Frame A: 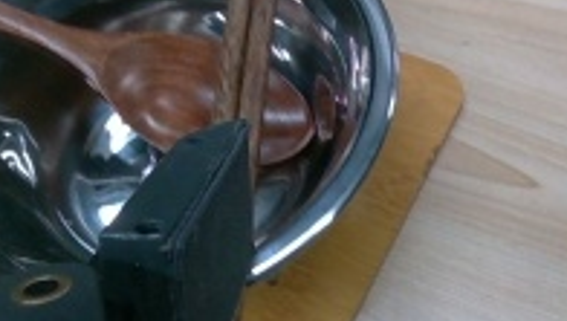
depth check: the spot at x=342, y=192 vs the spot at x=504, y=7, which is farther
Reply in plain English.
The spot at x=504, y=7, it's more distant.
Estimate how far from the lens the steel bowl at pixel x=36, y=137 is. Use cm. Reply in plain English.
About 20.2 cm from the camera.
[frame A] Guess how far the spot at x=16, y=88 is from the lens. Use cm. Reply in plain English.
20.0 cm or so.
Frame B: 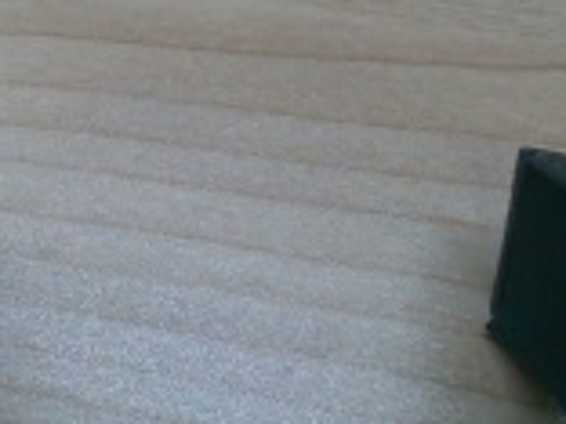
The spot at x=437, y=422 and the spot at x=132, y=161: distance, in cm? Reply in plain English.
Straight line: 5.2 cm.
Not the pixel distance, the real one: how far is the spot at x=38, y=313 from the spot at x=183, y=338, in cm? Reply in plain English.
It's about 1.9 cm.
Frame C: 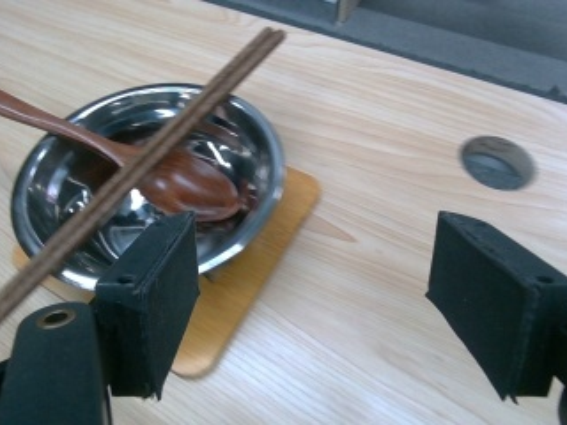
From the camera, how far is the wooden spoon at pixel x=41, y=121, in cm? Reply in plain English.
It's about 20.4 cm away.
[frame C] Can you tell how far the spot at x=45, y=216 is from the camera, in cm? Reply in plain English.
That's 18.9 cm.
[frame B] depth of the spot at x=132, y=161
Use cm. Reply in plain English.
Somewhere near 11.2 cm.
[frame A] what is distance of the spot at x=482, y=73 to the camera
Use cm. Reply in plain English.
I'd say 21.3 cm.
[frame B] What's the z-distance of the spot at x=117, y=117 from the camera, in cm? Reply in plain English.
The spot at x=117, y=117 sits about 11.4 cm away.
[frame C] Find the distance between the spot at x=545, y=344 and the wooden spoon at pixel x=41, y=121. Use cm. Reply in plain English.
roughly 23.4 cm
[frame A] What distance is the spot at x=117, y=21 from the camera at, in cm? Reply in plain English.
21.4 cm, roughly.
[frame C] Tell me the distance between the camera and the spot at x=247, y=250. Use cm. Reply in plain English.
I'd say 22.1 cm.
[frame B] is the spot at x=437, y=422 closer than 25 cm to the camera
Yes.
